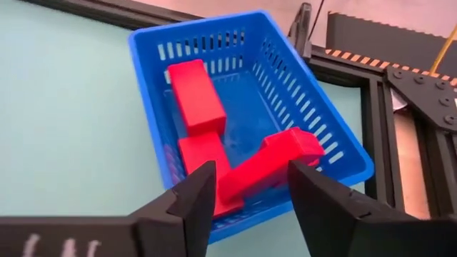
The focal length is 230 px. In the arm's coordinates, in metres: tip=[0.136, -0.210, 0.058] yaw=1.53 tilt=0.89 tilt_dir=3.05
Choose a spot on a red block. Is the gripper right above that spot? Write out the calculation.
Red block: pixel (268, 168)
Going straight down, the gripper lands at: (246, 181)
Error right in the picture ~ 0.010 m
Error up in the picture ~ 0.003 m
Picture right, in the arm's axes = (cos(yaw), sin(yaw)) = (cos(1.53), sin(1.53)) = (0.041, 0.999)
Picture up, in the arm's axes = (-sin(yaw), cos(yaw)) = (-0.999, 0.041)
Move = error right * picture right + error up * picture up = 0.010 * (0.041, 0.999) + 0.003 * (-0.999, 0.041) = (-0.003, 0.010) m
New position = tip + move = (0.136, -0.210) + (-0.003, 0.010) = (0.133, -0.200) m
Length of the move = sqrt((-0.003)**2 + 0.010**2) = 0.010 m
Lined up (within 0.02 m)? 0.010 < 0.02, so yes
